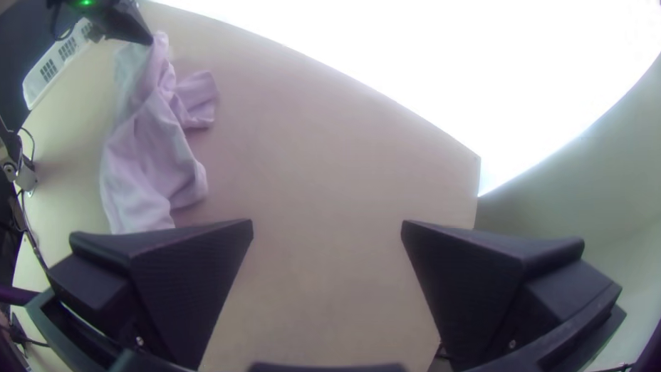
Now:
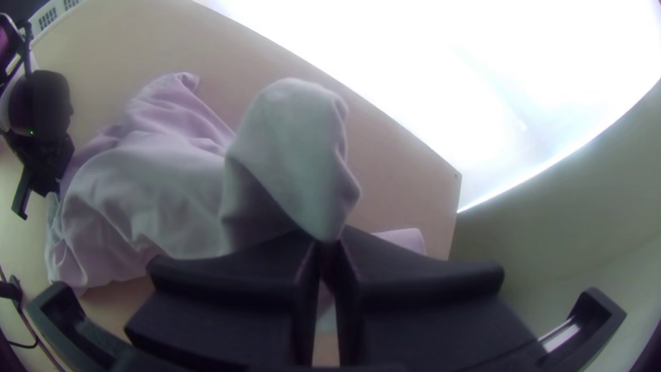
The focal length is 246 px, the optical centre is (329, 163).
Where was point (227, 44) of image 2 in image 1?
[260, 59]
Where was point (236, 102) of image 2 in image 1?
[278, 112]
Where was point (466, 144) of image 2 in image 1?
[485, 128]
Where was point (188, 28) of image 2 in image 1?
[220, 48]
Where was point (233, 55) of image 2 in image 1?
[268, 70]
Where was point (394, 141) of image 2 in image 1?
[418, 132]
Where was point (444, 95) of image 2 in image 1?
[460, 84]
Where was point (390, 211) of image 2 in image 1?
[419, 194]
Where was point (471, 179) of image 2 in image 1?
[494, 160]
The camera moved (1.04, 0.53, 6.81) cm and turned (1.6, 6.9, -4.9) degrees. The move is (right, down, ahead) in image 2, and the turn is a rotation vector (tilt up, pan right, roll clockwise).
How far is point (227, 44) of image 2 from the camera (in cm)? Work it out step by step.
Match in image 1: (260, 59)
Lens distortion: too large to triangulate
Depth ~ 43.5 cm
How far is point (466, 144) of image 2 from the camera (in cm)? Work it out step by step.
Match in image 1: (485, 128)
Lens distortion: too large to triangulate
Depth ~ 67.3 cm
